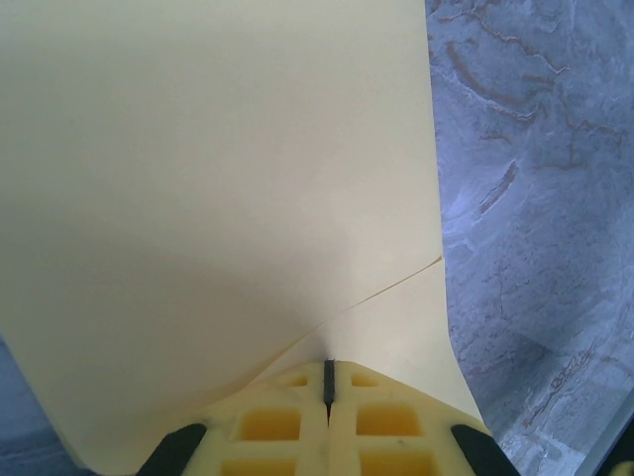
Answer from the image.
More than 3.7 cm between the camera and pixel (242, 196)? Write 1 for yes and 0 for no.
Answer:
1
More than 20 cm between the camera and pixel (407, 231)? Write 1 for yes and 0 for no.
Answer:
0
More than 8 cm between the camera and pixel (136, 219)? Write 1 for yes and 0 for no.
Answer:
0
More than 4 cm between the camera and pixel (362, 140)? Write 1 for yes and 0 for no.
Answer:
1
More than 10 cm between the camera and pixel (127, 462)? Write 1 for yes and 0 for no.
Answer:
0
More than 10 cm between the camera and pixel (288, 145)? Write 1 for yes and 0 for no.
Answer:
0
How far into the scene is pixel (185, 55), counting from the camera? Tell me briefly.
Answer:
6 cm, roughly.
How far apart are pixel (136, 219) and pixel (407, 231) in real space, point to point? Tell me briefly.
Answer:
The distance is about 7 cm.
